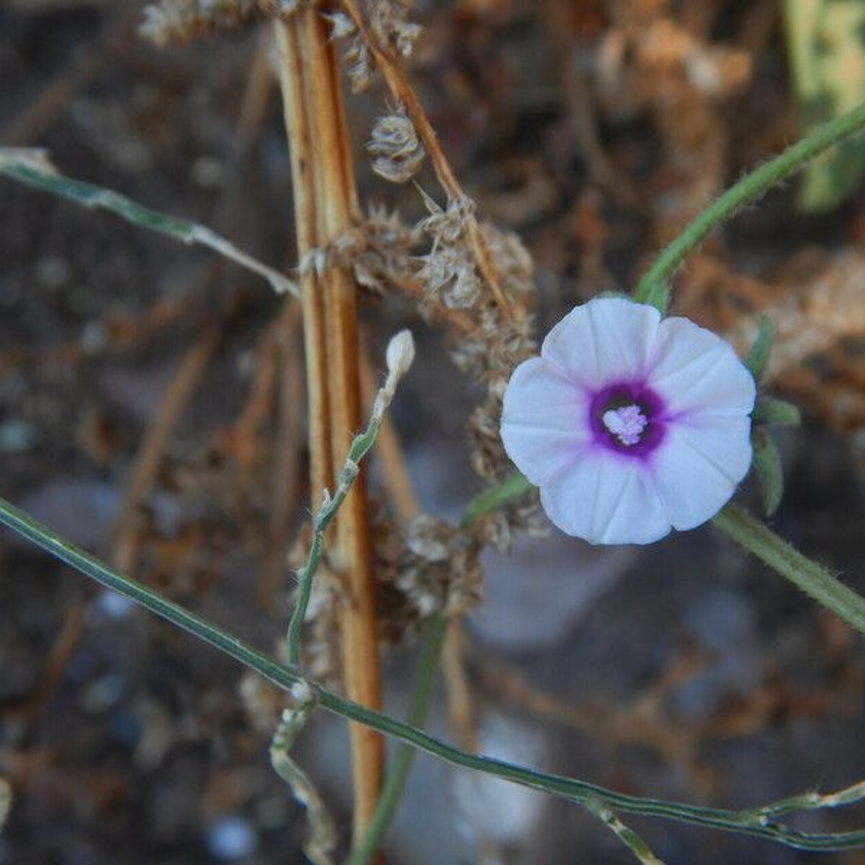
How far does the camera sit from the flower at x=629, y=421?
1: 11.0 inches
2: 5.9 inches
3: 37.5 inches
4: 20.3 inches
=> 2
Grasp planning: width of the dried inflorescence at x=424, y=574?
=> 0.4 inches
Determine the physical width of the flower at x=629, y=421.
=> 0.8 inches
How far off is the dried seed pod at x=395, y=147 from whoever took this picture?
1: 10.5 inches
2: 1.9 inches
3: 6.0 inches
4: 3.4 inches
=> 3
